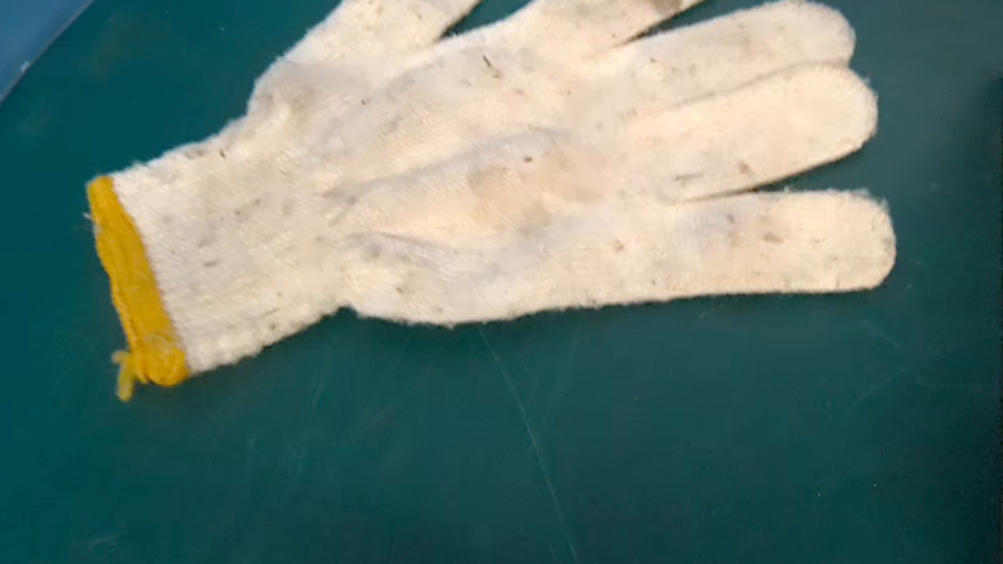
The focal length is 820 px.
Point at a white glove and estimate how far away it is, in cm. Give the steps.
Pixel: (530, 164)
Endpoints: (90, 183), (850, 71)
Apparent size = sqrt((850 - 90)**2 + (183 - 71)**2) = 768 px
Physical size ~ 20.1 cm
Distance from the camera = focal length * physical size / apparent size = 820 * 20.1 / 768 = 21.5 cm
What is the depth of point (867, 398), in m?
0.18
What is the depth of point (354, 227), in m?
0.20
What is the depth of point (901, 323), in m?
0.19
